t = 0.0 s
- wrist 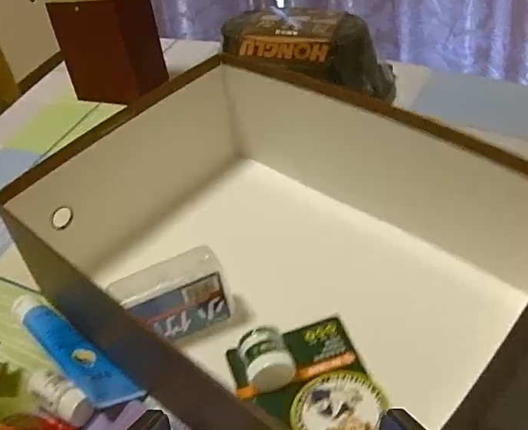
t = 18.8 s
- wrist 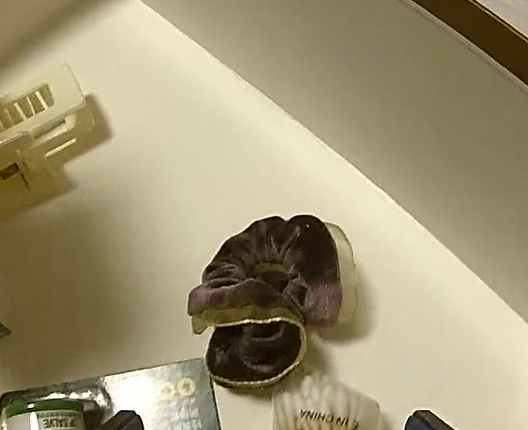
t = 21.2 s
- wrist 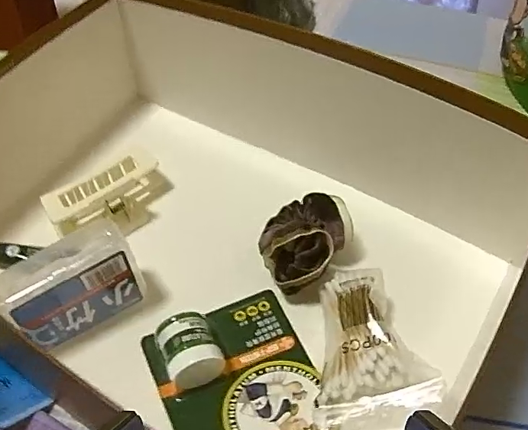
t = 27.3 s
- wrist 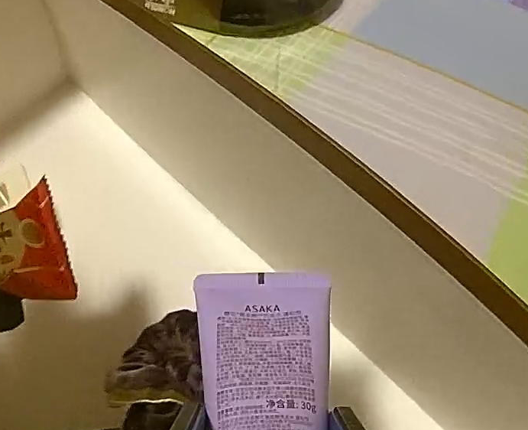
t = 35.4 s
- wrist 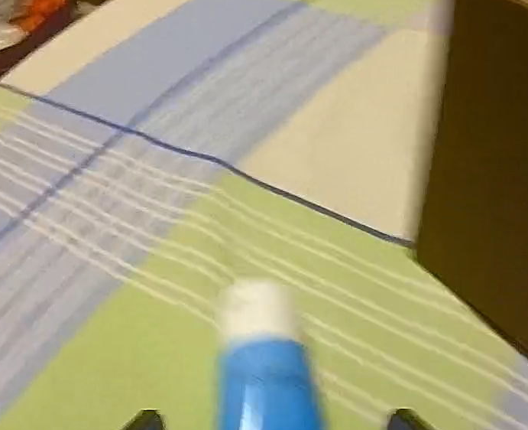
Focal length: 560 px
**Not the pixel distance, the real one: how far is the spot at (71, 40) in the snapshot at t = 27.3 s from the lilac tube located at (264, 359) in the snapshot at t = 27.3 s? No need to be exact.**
Around 0.24 metres.

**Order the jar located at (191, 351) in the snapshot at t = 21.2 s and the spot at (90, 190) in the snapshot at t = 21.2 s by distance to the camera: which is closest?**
The nearer one is the jar located at (191, 351) in the snapshot at t = 21.2 s.

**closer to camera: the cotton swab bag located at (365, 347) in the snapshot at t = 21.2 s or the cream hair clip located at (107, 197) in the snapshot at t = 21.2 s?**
The cotton swab bag sits closer.

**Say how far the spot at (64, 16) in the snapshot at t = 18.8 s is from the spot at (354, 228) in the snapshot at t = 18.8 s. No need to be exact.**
About 0.21 metres apart.

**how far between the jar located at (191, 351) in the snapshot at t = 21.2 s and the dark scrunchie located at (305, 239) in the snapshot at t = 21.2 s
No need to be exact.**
Estimated: 0.10 metres.

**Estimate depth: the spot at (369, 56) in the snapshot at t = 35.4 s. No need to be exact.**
0.33 metres from the camera.

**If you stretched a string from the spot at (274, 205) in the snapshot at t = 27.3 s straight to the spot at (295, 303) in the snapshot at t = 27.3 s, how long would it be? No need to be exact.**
It's about 0.08 metres.

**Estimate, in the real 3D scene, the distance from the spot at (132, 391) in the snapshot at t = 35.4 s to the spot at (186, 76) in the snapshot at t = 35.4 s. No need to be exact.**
approx 0.20 metres

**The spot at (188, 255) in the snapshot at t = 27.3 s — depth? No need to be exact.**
0.29 metres.

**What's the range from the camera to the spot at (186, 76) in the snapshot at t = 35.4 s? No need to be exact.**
Close to 0.33 metres.

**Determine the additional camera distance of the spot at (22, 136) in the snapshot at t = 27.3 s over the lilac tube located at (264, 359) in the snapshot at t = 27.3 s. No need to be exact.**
Roughly 0.19 metres farther from the camera.

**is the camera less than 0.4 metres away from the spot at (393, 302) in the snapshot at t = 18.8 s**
yes

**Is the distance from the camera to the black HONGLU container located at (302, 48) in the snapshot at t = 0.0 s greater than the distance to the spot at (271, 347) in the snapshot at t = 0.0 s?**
yes

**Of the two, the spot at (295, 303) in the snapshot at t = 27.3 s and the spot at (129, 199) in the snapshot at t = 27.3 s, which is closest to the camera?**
The closer one is the spot at (295, 303) in the snapshot at t = 27.3 s.

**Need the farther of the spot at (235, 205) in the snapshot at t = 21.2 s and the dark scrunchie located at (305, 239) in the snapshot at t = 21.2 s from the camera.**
The farther one is the spot at (235, 205) in the snapshot at t = 21.2 s.

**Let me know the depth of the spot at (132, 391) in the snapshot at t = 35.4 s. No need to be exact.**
It's roughly 0.19 metres from the lens.

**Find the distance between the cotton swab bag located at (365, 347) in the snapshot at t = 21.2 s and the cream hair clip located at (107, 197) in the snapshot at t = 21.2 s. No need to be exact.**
It comes to 0.20 metres.

